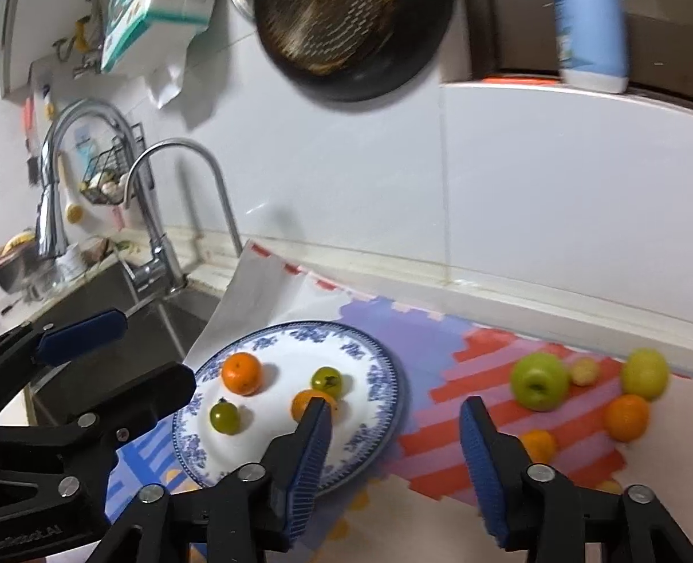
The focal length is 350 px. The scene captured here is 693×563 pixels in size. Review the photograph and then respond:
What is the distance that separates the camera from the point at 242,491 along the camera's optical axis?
0.067 metres

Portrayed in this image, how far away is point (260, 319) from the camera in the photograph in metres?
0.428

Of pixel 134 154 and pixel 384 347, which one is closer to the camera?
pixel 384 347

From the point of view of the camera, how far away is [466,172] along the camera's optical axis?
0.974ft

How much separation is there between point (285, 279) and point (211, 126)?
0.908ft

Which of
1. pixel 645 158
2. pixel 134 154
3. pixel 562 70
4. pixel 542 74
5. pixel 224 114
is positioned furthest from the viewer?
pixel 134 154

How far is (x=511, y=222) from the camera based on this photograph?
0.292 meters

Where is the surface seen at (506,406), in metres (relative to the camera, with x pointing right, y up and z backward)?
(0.131, -0.104, -0.258)

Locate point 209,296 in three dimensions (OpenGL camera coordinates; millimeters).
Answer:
(-229, -22, -559)

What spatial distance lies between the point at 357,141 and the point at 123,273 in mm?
736

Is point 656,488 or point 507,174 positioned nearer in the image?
point 656,488

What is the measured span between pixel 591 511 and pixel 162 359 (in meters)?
0.507

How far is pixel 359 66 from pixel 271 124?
0.573ft

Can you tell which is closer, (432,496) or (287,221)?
(432,496)

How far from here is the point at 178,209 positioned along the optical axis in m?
0.671

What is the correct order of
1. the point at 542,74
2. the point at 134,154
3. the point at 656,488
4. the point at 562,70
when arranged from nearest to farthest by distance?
the point at 656,488 → the point at 562,70 → the point at 542,74 → the point at 134,154

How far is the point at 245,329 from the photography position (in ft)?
1.361

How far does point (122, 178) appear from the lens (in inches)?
25.34

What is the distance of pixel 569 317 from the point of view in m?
0.281

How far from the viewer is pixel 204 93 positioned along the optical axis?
1.503 ft

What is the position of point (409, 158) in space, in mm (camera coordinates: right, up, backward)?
(58, 120, -325)

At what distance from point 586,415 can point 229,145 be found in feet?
1.789

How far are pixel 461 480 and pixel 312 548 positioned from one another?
116mm
